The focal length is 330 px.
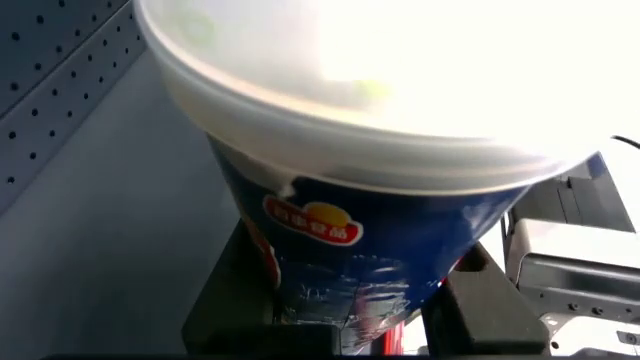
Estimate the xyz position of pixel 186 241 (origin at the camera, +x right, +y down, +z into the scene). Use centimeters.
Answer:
(-9.9, 4.1, 24.5)

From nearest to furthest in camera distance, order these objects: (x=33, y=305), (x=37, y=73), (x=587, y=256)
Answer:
1. (x=33, y=305)
2. (x=37, y=73)
3. (x=587, y=256)

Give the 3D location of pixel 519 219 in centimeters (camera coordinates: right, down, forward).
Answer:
(26.6, 4.2, 43.0)

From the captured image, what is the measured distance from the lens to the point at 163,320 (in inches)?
8.43

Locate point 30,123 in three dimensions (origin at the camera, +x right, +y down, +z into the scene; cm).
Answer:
(-22.7, -5.1, 25.6)

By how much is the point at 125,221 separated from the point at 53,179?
79 millimetres

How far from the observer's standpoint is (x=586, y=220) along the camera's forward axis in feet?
1.41

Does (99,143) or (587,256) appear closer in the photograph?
(99,143)

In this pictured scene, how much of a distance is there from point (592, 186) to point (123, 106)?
0.60 meters

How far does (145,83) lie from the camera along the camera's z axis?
1.135 feet

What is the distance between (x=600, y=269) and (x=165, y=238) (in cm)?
48.5

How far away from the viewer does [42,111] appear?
0.868 feet

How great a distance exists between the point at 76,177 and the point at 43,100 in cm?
6.7

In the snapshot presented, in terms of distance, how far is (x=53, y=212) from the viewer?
0.25 metres

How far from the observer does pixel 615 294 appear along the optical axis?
38.7cm

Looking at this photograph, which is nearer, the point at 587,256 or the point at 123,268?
the point at 123,268

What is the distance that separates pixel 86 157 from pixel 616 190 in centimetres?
64.6

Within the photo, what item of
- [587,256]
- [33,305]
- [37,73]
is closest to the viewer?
[33,305]

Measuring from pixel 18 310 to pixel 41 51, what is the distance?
0.639ft

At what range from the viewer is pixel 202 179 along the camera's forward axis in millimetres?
276

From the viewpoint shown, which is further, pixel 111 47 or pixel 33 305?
pixel 111 47

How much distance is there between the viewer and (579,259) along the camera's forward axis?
394 millimetres

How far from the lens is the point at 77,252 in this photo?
9.24 inches
